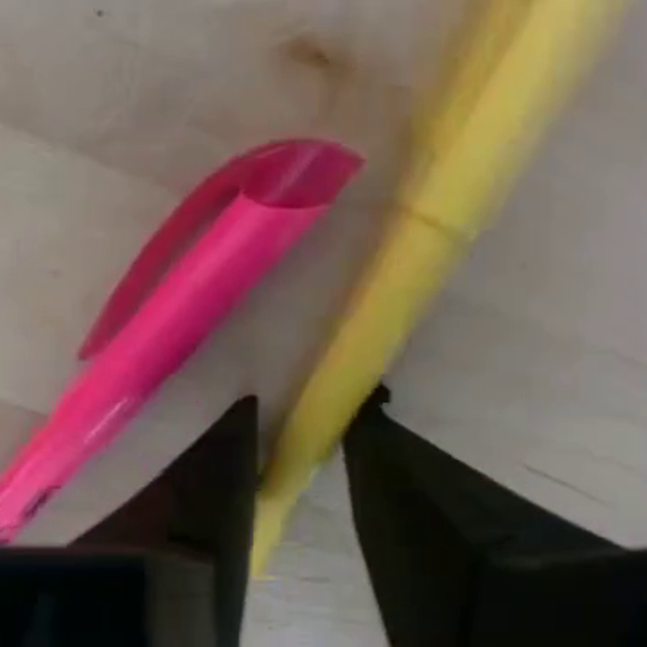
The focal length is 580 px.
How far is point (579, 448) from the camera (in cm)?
10.0
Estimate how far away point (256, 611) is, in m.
0.117
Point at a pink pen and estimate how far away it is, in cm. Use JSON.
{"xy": [159, 333], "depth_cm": 9.4}
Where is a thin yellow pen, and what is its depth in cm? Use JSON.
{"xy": [428, 243], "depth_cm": 8.9}
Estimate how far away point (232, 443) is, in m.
0.085
